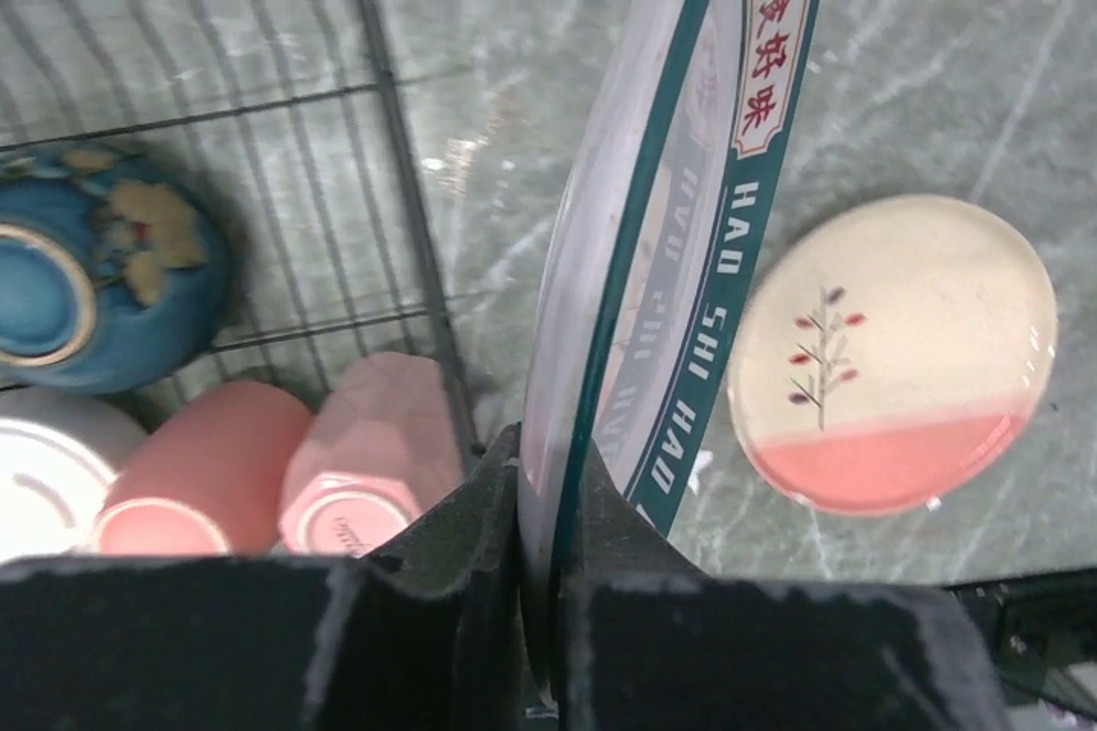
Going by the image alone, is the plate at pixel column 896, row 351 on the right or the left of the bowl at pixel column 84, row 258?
right
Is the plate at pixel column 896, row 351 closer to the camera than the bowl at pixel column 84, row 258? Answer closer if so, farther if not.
farther
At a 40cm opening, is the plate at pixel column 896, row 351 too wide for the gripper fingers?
No.
